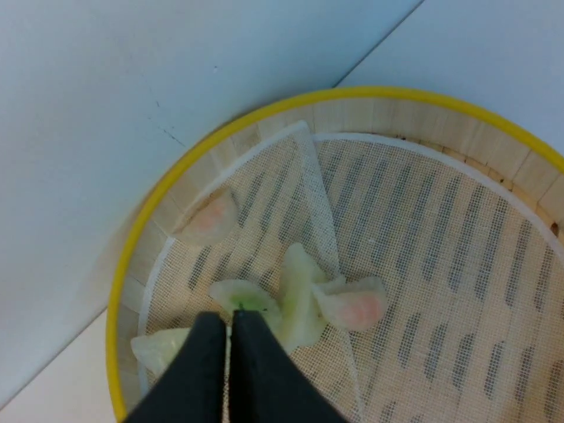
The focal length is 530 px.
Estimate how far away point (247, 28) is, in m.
0.268
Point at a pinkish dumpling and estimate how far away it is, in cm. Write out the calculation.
Pixel: (352, 303)
Edge pixels: (346, 284), (360, 330)
Apparent size = sqrt((360 - 346)^2 + (330 - 284)^2) = 48 px
Actual size: about 2.6 cm
Depth = focal length * actual size / apparent size = 530 * 2.6 / 48 = 28.7 cm
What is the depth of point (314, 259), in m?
0.309
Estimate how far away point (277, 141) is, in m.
0.334
